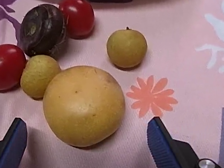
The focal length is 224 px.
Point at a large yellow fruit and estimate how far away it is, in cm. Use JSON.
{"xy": [84, 105], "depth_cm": 10.8}
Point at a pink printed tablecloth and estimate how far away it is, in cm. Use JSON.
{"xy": [218, 63], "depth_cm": 15.1}
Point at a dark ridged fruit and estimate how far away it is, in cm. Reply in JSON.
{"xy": [42, 30], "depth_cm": 14.7}
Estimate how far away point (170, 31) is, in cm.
17.6
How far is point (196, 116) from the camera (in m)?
0.128
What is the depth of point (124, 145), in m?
0.122
